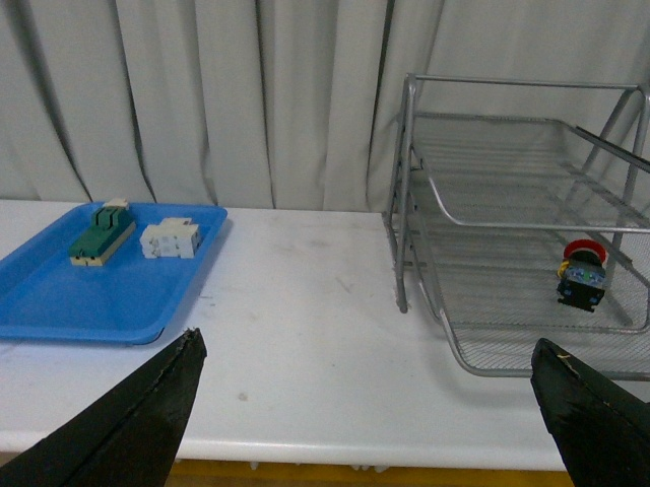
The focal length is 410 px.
How broad is the white block at column 171, row 237? Tell me briefly.
87mm
Which is at less depth: the silver rack at column 406, row 193 or the white block at column 171, row 237? Answer in a sentence.
It looks like the silver rack is nearer.
Estimate the real-world distance between the button at column 583, row 275 and the green-and-cream block at column 101, row 231. Tell me briefly.
Roughly 645mm.
Give me the depth of the button at column 583, row 275. Answer in a sentence.
I'd estimate 389mm.
Distance, the silver rack at column 406, row 193 to the white block at column 171, row 237? Tell me briefly.
Around 350mm.
